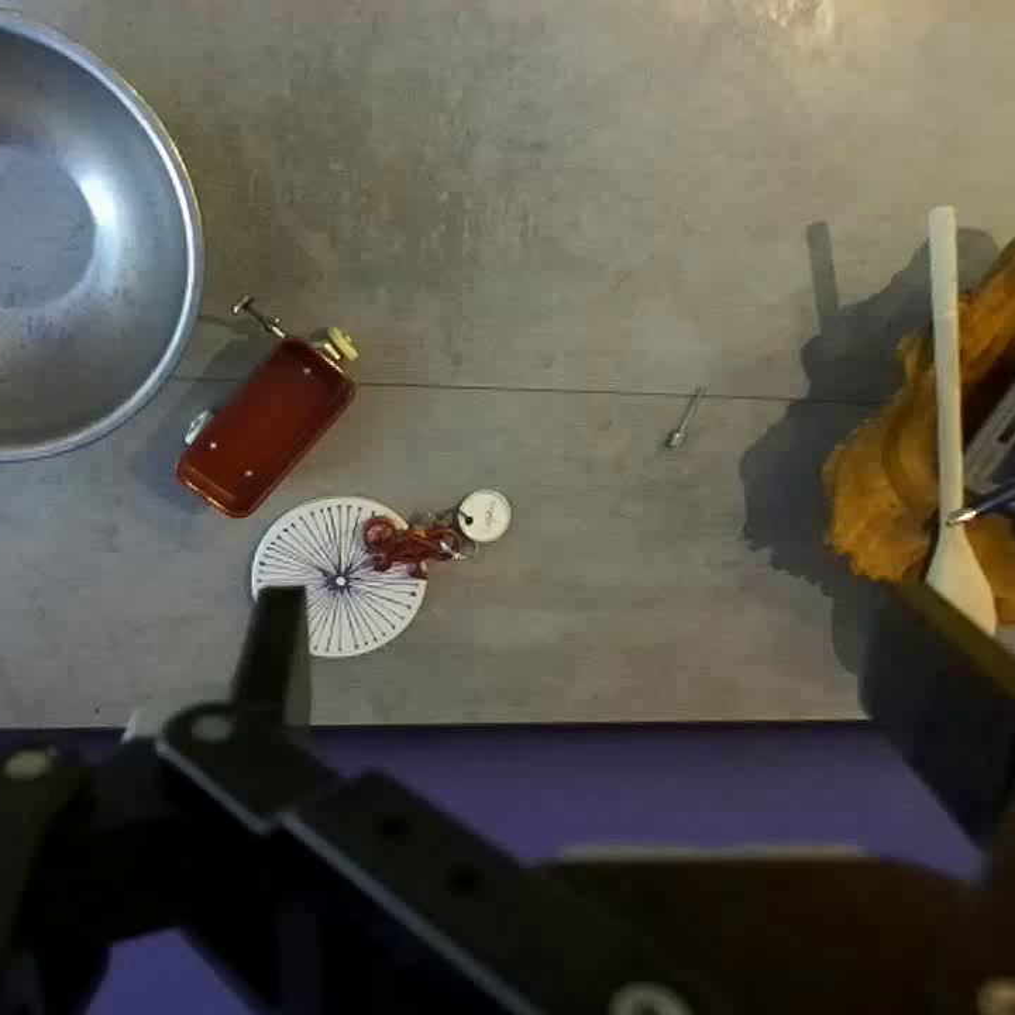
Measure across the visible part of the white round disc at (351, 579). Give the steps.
Real size ≈ 10.2 cm
Endpoints: (285, 513), (401, 630)
Size in pixels = sqrt((401 - 285)^2 + (630 - 513)^2) = 165 px
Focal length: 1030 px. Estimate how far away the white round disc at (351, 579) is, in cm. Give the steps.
Depth = focal length * real size / size in pixels = 1030 * 10.2 / 165 = 63.7 cm
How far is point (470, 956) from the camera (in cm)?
7.6
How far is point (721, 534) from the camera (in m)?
0.640
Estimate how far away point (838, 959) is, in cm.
8.4
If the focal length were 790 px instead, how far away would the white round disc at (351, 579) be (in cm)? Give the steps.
Depth = focal length * real size / size in pixels = 790 * 10.2 / 165 = 48.8 cm
